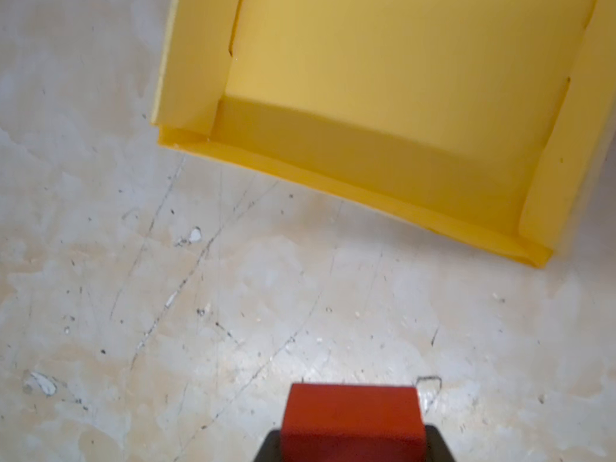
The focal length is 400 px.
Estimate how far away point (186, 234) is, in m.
0.191
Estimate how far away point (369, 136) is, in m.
0.173
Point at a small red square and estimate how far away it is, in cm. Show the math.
Location: (354, 435)
Edge pixels: (282, 456), (424, 461)
Span in pixels = √((424 − 282)² + (461 − 456)²) = 142 px
True span ≈ 3.0 cm
Distance from the camera = focal length × true span / span in pixels = 400 × 3.0 / 142 = 8.5 cm
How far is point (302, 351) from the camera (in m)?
0.188
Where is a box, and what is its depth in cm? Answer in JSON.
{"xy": [405, 40], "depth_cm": 16.7}
